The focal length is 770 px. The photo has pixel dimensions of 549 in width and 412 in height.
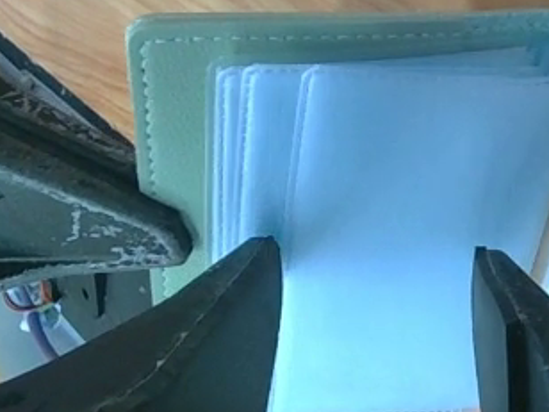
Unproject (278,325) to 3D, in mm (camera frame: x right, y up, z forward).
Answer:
(2, -22, 147)

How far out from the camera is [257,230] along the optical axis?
150mm

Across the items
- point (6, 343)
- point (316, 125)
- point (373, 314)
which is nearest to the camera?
point (316, 125)

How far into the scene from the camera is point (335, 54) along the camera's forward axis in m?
0.135

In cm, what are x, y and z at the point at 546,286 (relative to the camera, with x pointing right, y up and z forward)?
(5.8, -1.7, 15.7)

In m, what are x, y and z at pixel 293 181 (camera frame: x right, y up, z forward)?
(0.004, 0.005, 0.144)

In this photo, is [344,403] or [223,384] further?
[344,403]

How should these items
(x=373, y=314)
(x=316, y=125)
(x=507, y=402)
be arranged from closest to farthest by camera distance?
(x=507, y=402), (x=316, y=125), (x=373, y=314)

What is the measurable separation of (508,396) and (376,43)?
0.069m

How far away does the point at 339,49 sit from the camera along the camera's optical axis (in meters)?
0.135

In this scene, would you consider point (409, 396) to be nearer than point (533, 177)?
No

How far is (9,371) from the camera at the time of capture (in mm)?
599

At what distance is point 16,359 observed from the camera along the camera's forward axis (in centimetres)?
56.9

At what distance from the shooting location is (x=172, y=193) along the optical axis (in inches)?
5.99

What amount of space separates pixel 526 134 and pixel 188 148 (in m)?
0.063

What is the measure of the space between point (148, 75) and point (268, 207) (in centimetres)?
3.2

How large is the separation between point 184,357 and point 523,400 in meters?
0.039

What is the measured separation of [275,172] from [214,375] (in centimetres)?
5.1

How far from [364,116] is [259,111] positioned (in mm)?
19

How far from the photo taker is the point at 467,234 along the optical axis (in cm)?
15.1

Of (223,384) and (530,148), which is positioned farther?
(530,148)

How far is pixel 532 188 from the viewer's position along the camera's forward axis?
146mm

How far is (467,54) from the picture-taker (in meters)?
0.138
